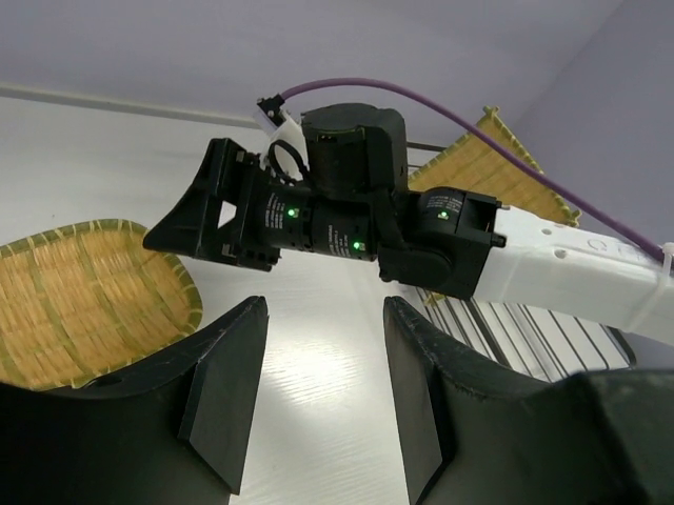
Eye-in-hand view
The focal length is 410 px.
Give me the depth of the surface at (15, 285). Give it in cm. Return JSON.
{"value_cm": 35.5}
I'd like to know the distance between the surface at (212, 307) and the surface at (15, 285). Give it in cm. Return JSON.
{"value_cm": 17.5}
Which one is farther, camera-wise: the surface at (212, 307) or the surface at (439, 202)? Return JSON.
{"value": "surface at (212, 307)"}
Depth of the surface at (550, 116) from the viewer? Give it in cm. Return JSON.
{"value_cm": 89.0}
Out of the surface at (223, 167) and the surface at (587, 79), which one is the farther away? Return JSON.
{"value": "surface at (587, 79)"}
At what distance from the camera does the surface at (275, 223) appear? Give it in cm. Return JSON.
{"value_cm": 33.2}
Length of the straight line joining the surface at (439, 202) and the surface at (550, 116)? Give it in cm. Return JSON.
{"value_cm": 74.8}
